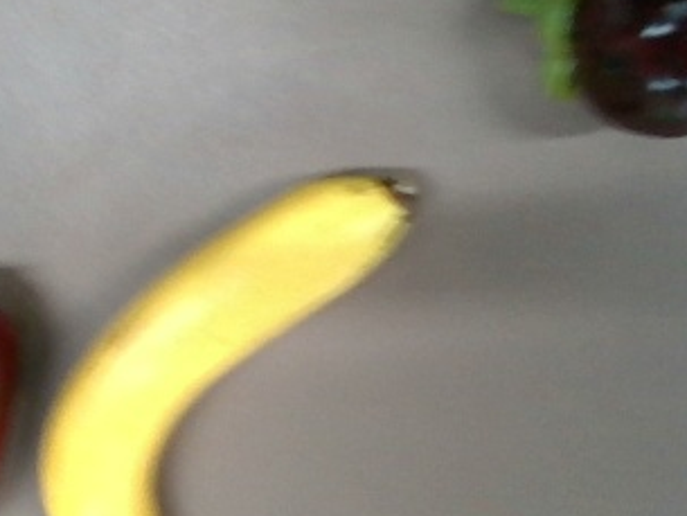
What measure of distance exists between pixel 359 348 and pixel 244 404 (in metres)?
0.048

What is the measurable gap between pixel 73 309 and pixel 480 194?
0.500ft

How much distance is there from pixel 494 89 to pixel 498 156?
22mm

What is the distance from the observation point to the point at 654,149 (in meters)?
0.301

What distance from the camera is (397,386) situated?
323mm

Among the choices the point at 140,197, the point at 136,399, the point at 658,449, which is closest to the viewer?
the point at 136,399

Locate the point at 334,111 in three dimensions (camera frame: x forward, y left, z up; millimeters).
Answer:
(298, 4, 50)

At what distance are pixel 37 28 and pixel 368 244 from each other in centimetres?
13.7

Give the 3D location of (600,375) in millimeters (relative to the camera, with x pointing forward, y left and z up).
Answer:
(321, -88, -40)

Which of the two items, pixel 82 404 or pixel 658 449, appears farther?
pixel 658 449

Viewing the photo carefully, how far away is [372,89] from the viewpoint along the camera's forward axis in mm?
296

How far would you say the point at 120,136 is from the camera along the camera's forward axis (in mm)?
300

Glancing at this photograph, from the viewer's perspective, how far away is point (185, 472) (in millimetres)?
334

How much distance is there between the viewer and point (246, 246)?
0.911 ft

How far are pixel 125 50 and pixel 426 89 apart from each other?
4.06 inches

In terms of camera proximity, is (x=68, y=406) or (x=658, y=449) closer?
(x=68, y=406)

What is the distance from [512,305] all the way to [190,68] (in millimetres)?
138

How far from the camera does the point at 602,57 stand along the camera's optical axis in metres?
0.250

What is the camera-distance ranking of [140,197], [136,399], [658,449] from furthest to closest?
1. [658,449]
2. [140,197]
3. [136,399]

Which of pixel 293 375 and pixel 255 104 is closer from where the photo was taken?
pixel 255 104

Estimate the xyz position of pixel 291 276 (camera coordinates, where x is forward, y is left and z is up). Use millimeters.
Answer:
(277, 17, -6)

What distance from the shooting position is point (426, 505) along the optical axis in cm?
33.5

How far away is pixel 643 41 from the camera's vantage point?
24.4 cm
